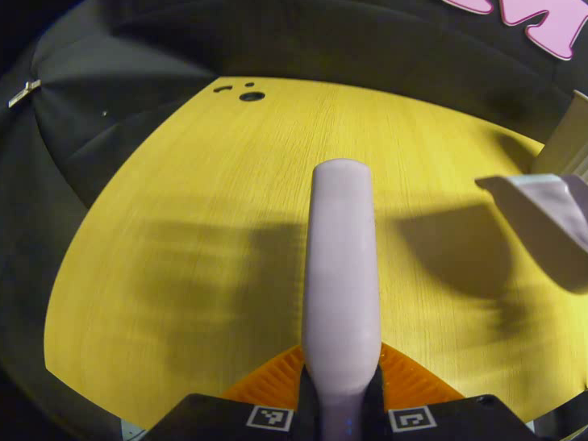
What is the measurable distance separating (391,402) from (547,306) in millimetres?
313

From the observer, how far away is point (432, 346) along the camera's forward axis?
18.8 cm

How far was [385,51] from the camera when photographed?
43.7 cm

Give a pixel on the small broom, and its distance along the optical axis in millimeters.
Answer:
(342, 255), 120 millimeters

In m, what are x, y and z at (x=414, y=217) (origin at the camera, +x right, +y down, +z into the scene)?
(0.146, -0.005, 0.287)

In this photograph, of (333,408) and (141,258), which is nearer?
(333,408)

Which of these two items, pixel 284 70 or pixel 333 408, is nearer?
pixel 333 408

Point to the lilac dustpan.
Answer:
(569, 230)

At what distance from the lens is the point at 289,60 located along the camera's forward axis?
52.4cm

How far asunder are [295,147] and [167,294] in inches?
11.15

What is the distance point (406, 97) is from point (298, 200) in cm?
48.2

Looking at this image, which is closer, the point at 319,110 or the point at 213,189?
the point at 213,189

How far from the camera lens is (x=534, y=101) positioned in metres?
0.373

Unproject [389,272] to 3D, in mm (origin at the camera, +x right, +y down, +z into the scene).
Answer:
(94, 60, 240)

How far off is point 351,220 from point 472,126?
1.875ft

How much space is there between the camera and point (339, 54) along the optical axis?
18.87 inches

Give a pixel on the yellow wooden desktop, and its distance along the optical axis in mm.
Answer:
(185,199), 305 mm

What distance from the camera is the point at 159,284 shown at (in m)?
0.232

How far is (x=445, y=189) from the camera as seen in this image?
0.321 meters

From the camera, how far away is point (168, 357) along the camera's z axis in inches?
7.23
